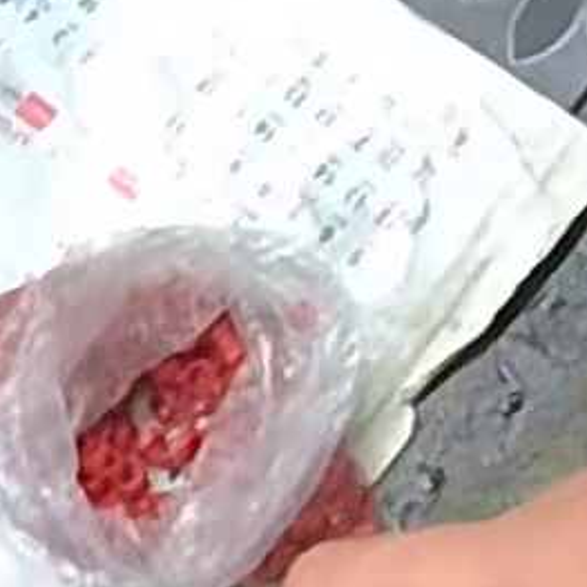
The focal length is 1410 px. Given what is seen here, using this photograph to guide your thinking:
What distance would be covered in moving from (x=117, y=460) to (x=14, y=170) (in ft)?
0.248

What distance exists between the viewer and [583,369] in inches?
12.13

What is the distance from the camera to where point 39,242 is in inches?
12.68

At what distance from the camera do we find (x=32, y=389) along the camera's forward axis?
0.274 m

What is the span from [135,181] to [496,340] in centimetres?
8.9

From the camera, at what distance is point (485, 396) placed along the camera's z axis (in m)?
0.307

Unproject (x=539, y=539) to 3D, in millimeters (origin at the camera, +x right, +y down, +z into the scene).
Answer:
(31, 31, 181)

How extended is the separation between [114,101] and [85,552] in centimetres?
11.6

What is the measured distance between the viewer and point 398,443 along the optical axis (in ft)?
0.998

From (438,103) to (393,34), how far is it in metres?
0.022

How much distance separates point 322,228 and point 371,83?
3.7 centimetres

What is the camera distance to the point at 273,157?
322 mm

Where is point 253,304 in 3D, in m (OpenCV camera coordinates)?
(-0.008, 0.002, 0.300)

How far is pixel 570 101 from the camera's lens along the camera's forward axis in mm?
324

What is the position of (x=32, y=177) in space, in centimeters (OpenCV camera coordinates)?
(-6.0, -2.7, 32.6)

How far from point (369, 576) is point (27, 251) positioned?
16.2 cm

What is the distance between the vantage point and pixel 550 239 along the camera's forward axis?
1.020 feet

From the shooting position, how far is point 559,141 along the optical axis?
1.040 ft
